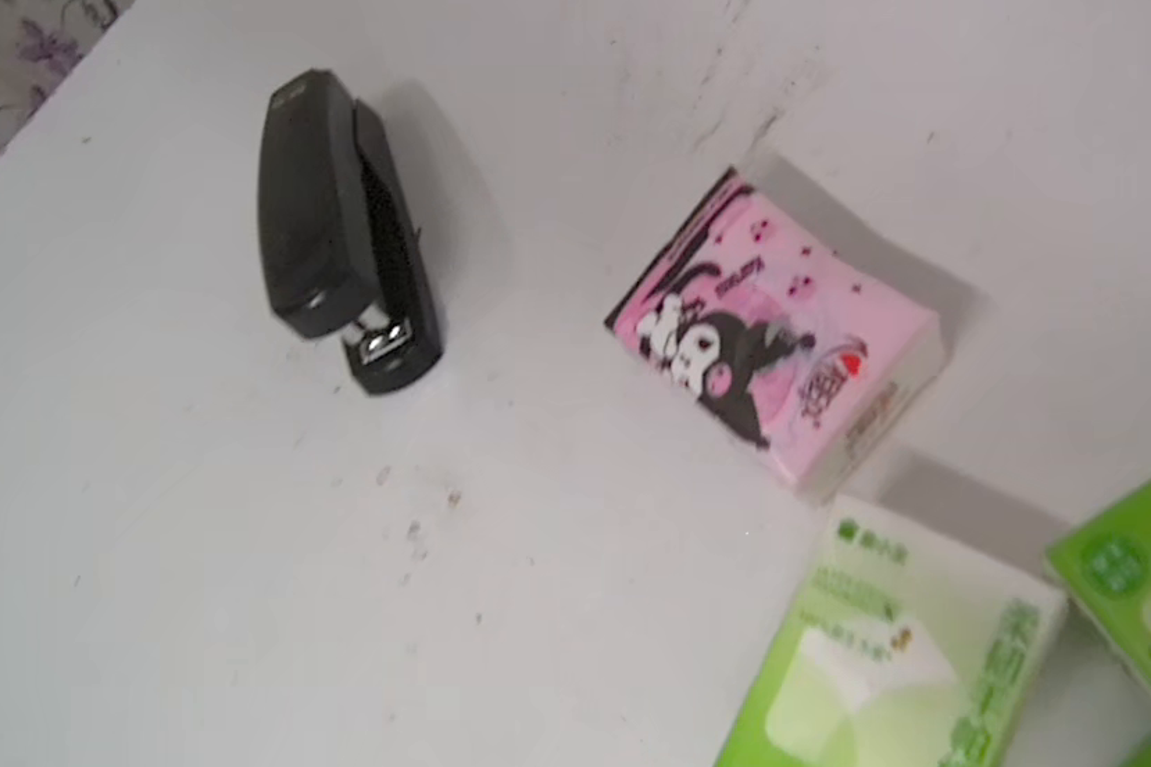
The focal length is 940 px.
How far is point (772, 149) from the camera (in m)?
0.28
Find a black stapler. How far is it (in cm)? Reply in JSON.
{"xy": [336, 225], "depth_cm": 26.5}
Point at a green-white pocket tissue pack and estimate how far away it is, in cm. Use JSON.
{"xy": [910, 647], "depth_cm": 19.5}
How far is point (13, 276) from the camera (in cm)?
37.3
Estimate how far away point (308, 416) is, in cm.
30.2
